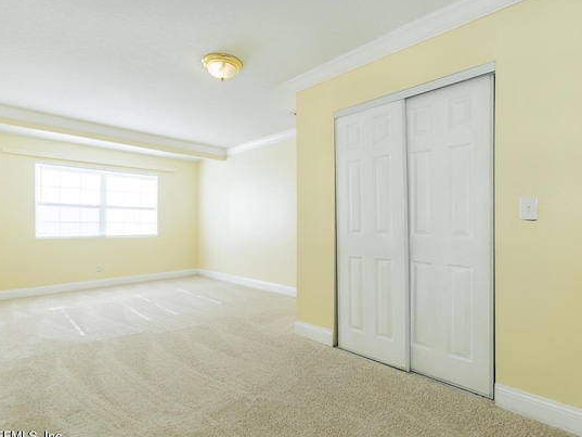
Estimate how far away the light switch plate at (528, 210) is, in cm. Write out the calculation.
Endpoints: (528, 197), (528, 220)
Physical size ≈ 13.7 cm
Size in the image = 220 − 197 = 23 px
Focal length ≈ 320 px
Depth = focal length × physical size ÷ size in the image = 320 × 13.7 ÷ 23 = 190.6 cm
